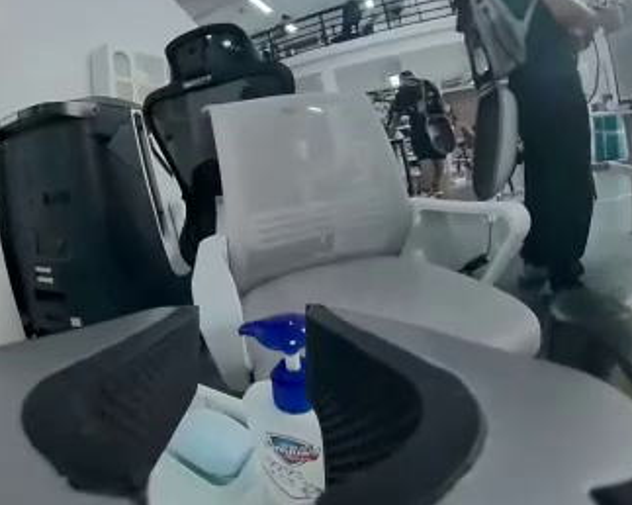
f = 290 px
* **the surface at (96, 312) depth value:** 35 inches
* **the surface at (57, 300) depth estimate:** 34 inches
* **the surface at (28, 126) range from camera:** 25 inches
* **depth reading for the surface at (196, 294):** 14 inches
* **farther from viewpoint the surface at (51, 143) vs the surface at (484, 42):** the surface at (484, 42)
